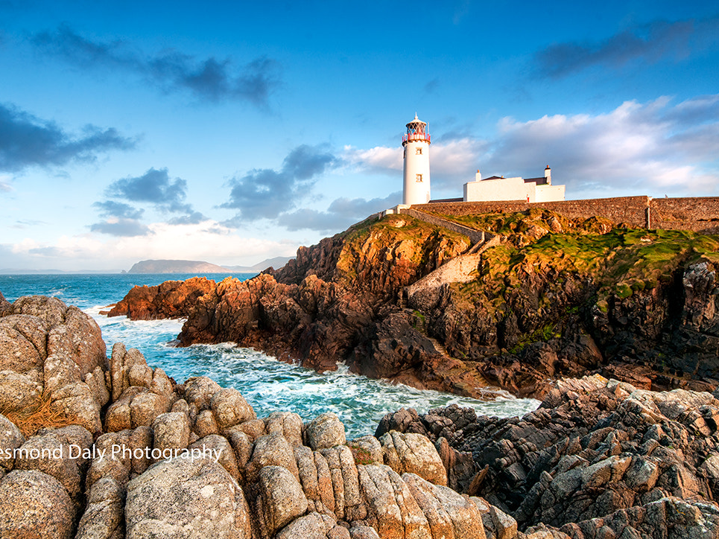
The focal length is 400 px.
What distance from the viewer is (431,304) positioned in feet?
112

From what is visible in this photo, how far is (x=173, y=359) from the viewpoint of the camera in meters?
36.4

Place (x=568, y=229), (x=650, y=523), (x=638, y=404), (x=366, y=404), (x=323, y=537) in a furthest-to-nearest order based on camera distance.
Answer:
(x=568, y=229) → (x=366, y=404) → (x=638, y=404) → (x=650, y=523) → (x=323, y=537)

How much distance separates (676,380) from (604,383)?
743cm

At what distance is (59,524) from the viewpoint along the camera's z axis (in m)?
7.05

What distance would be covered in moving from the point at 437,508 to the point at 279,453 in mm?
4139

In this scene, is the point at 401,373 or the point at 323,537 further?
the point at 401,373

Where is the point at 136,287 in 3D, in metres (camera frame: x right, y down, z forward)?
(-34.28, 2.82, 60.40)

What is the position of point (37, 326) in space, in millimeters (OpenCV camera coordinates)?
(-9474, 1679, 11494)

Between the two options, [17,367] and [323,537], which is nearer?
[323,537]

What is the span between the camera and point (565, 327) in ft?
99.8

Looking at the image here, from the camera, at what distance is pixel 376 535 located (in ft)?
28.5

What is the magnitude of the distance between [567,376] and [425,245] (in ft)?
61.7

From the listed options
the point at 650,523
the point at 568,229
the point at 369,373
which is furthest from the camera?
the point at 568,229

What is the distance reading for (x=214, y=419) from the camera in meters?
11.4

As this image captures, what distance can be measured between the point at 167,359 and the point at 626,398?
34763 mm

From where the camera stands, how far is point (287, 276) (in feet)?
179

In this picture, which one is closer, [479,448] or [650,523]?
[650,523]

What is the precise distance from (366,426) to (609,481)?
13458 mm

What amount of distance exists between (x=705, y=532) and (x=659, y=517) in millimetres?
847

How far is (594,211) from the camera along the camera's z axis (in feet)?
157

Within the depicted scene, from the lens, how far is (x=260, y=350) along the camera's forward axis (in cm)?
3811

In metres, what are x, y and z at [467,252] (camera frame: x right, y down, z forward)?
(10.32, -1.67, 38.37)
